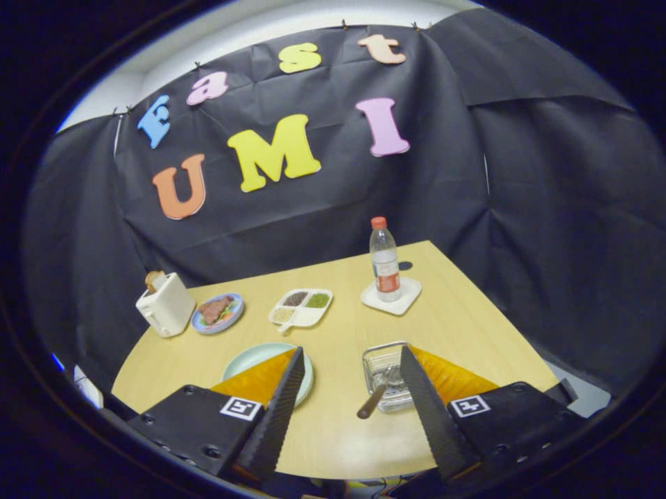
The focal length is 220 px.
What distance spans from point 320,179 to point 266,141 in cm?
31.2

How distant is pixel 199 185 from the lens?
841 mm

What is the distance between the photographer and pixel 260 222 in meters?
0.931

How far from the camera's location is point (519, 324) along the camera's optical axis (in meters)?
0.766

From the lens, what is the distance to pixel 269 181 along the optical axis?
872 mm

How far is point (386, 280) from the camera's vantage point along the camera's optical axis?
503 mm

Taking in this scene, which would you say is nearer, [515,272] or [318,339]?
[318,339]

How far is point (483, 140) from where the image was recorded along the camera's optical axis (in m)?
0.711

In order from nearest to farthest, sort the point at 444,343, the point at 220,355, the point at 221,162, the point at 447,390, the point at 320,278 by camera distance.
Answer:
the point at 447,390 → the point at 444,343 → the point at 220,355 → the point at 320,278 → the point at 221,162

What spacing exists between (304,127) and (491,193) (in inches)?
35.19

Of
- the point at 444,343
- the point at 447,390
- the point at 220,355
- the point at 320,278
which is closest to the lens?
the point at 447,390

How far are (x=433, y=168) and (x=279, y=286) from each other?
0.837 meters

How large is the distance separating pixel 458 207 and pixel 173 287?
47.18 inches

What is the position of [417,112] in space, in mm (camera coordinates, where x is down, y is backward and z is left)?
(-705, -756, -352)

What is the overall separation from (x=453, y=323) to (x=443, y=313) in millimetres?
40

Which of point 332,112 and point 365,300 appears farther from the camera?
point 332,112

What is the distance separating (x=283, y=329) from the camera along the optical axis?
19.64 inches

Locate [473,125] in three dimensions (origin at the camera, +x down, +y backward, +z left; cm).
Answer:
(-67.1, -71.2, -61.8)

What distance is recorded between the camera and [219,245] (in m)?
0.947

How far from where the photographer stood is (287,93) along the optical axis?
717 millimetres

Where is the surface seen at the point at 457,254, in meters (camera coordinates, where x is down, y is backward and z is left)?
(0.026, -0.969, -0.602)

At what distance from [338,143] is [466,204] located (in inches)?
25.47

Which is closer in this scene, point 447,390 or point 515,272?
point 447,390
